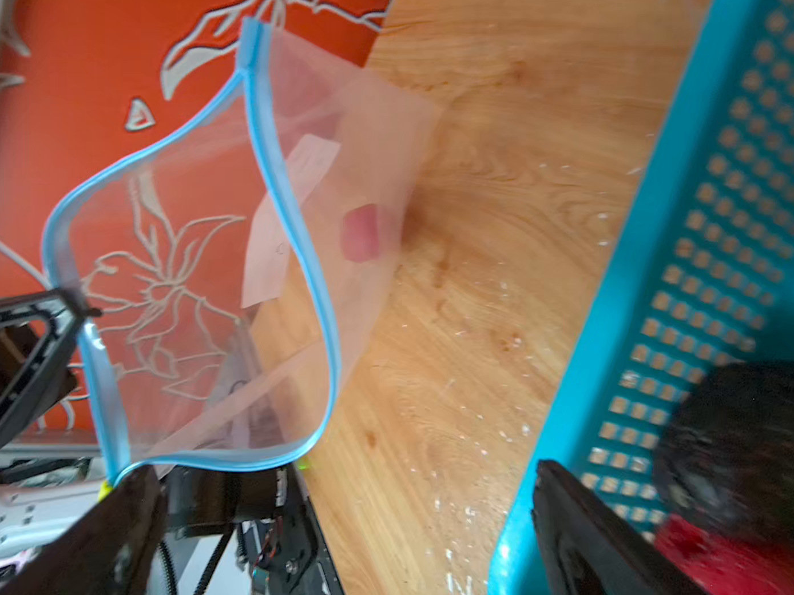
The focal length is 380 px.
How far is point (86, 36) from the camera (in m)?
0.480
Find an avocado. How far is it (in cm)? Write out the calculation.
Pixel: (770, 448)
Opposite edges: (764, 541), (777, 361)
Size in the image = √((777 - 764)² + (541 - 361)²) = 180 px
Actual size ≈ 6.3 cm
Depth = focal length × actual size / size in the image = 380 × 6.3 / 180 = 13.3 cm
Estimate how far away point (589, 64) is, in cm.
29.6
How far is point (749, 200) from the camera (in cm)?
15.9
